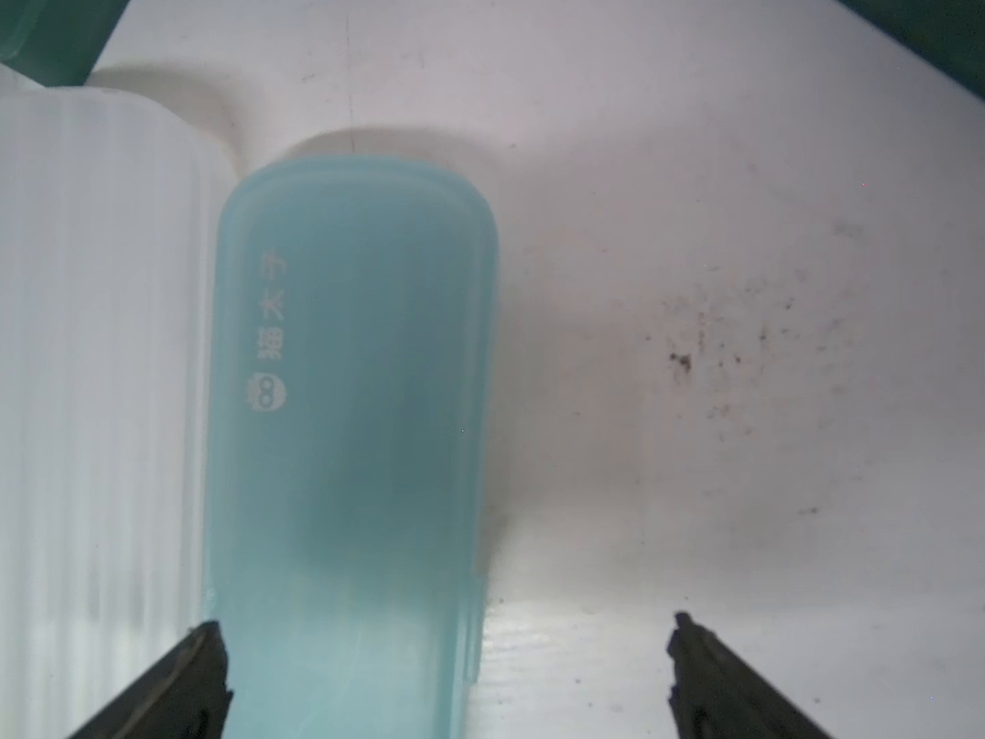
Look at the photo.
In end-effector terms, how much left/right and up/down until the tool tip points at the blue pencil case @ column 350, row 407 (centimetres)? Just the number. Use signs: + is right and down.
[-2.2, -3.4]
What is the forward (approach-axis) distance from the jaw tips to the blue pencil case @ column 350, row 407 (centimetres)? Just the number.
3.7
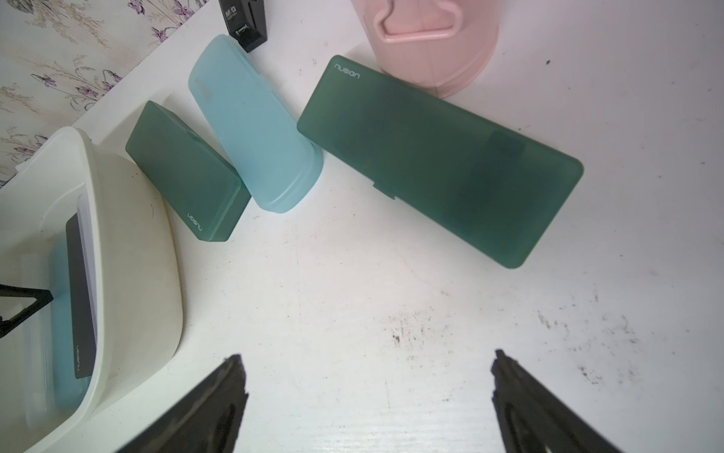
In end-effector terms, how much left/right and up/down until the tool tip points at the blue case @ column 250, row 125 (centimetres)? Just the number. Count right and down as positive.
[-11.1, -5.9]
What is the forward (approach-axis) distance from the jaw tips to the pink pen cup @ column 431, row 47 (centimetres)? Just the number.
12.1
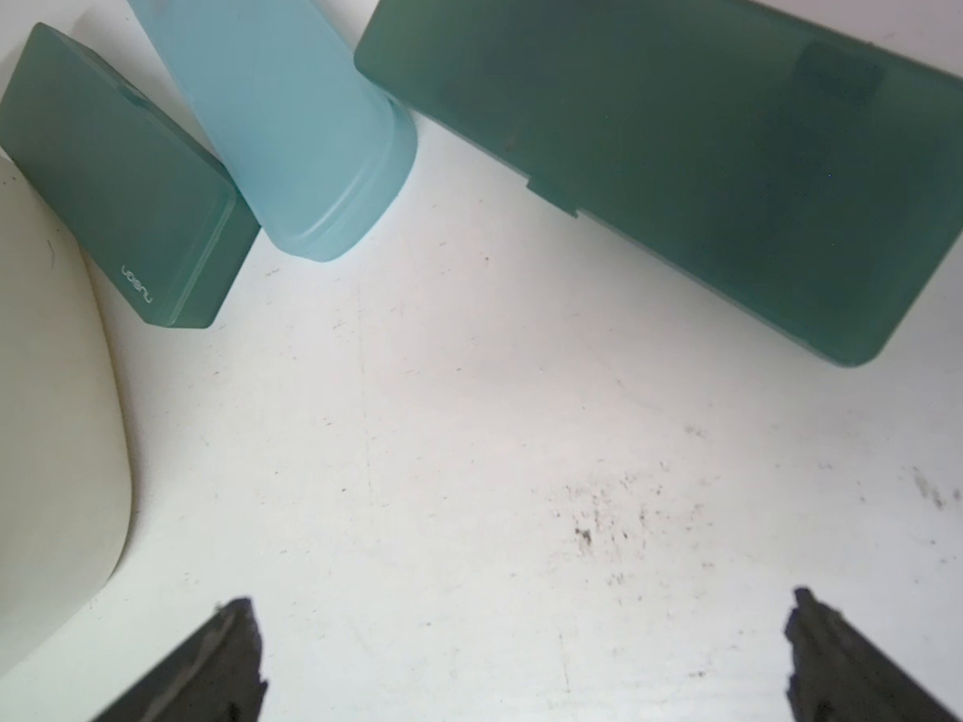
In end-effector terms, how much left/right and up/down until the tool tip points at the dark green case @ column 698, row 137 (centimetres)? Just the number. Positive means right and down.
[+5.1, -6.4]
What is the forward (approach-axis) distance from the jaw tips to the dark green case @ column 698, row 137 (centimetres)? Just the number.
9.4
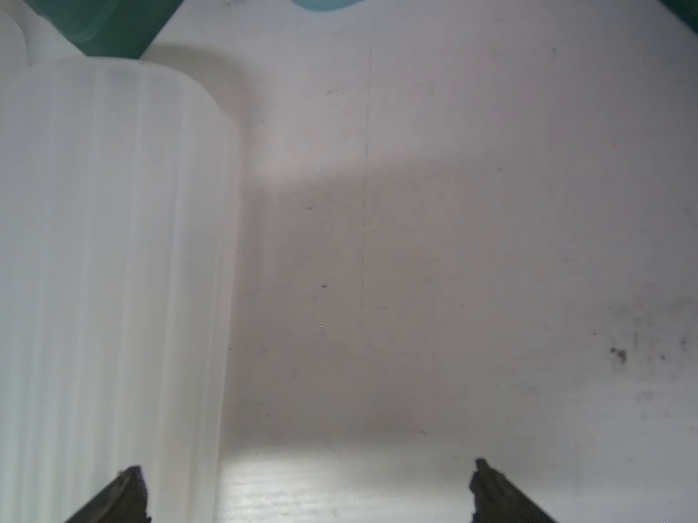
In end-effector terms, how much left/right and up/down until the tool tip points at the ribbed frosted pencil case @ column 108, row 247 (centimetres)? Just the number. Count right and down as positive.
[-6.8, -5.0]
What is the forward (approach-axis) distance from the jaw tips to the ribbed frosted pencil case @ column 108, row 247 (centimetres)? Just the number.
4.8
